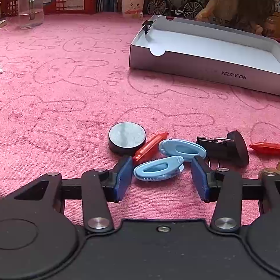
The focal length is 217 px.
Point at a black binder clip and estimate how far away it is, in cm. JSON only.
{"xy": [225, 147], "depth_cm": 17.6}
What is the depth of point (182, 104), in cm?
25.1
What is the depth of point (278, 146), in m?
0.195
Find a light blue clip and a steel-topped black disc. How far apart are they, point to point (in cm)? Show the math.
Light blue clip: pixel (158, 172), depth ~ 15.9 cm
Steel-topped black disc: pixel (127, 138), depth ~ 18.2 cm
Gap across the image ~ 3.5 cm
Depth gap = 18.2 - 15.9 = 2.3 cm
Distance = sqrt(gap across the image**2 + depth gap**2) = sqrt(3.5**2 + 2.3**2) = 4.2 cm
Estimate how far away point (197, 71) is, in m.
0.294
